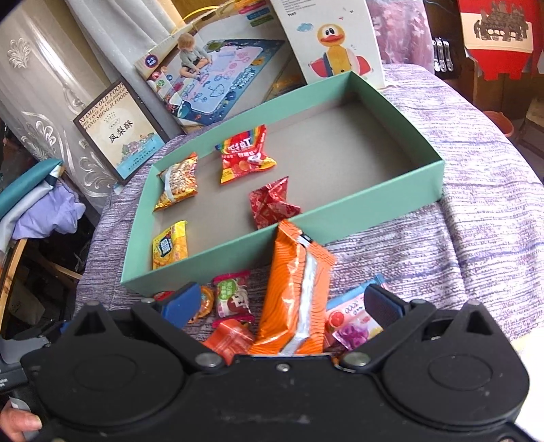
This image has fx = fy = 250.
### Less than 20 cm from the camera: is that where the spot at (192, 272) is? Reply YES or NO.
NO.

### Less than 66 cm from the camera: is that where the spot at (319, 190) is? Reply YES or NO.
YES.

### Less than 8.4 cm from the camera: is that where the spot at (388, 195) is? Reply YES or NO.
NO.

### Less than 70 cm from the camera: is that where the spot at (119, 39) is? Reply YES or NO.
YES.

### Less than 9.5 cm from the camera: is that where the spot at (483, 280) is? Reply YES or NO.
NO.

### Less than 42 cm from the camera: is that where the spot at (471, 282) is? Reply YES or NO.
YES.

